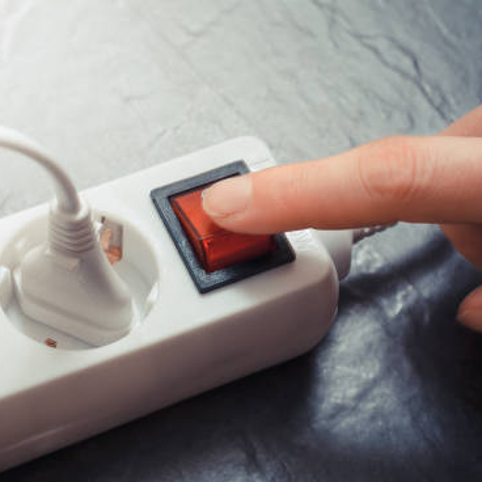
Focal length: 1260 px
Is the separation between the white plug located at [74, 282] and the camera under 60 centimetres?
yep
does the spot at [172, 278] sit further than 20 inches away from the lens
nope
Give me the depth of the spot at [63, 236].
28.7 centimetres
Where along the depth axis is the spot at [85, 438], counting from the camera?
31.2 centimetres
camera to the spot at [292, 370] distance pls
32.7 centimetres
